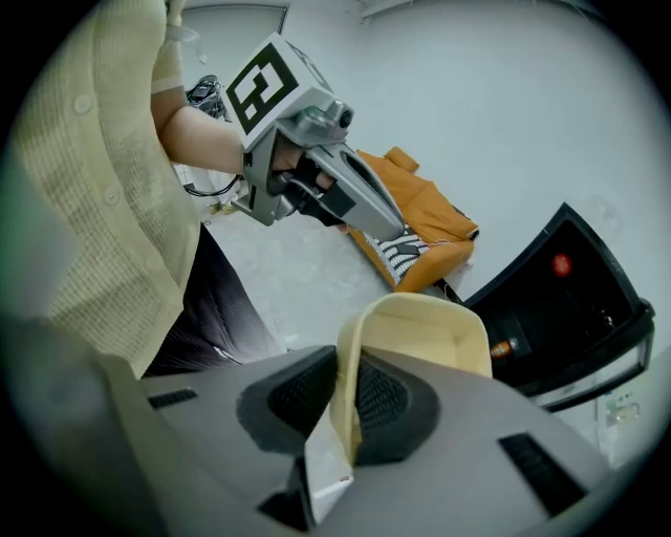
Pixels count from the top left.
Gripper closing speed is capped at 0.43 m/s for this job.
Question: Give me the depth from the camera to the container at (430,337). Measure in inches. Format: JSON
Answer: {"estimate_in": 5.4}

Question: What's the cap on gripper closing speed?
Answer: The gripper closing speed is capped at 0.43 m/s.

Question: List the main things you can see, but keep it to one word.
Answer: Container

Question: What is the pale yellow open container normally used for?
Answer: It's normally used for holding or storing small items.

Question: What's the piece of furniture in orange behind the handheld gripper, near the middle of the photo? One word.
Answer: Chair

